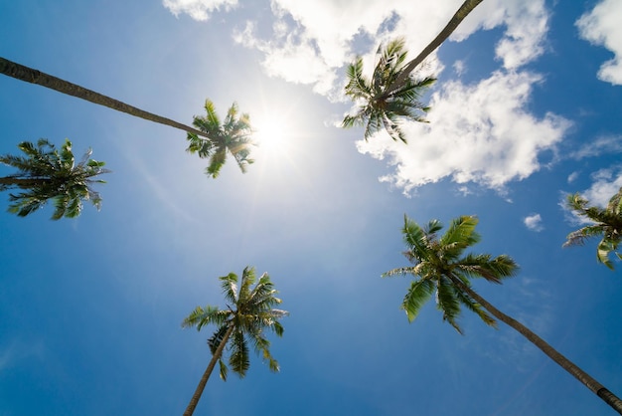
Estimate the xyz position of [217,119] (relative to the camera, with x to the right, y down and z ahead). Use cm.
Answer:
(-650, -608, 1911)

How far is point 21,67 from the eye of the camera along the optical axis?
583 cm

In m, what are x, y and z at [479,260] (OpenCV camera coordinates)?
(8.34, 2.58, 13.67)

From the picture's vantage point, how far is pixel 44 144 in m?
18.3

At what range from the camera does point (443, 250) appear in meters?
14.4

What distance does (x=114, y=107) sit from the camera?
9.16m

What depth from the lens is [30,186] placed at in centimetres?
1748

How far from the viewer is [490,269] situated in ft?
44.2

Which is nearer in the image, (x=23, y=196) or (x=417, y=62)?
(x=417, y=62)

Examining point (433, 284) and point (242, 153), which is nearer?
point (433, 284)

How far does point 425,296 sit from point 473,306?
2.20m

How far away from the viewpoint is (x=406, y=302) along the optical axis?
15008mm

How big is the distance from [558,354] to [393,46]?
52.4 feet

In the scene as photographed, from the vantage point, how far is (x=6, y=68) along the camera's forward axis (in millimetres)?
5500

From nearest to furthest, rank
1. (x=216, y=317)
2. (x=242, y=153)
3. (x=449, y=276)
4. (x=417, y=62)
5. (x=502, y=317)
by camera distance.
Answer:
1. (x=417, y=62)
2. (x=502, y=317)
3. (x=449, y=276)
4. (x=216, y=317)
5. (x=242, y=153)

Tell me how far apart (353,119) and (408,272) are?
10.9 m

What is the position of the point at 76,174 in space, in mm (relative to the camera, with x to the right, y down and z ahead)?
(-16471, -2333, 19359)

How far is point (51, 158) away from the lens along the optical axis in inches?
735

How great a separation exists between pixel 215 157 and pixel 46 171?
34.9 feet

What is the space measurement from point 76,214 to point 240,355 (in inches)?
644

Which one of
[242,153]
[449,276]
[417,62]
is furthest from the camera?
[242,153]

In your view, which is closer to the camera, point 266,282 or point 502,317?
point 502,317

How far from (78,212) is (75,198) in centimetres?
129
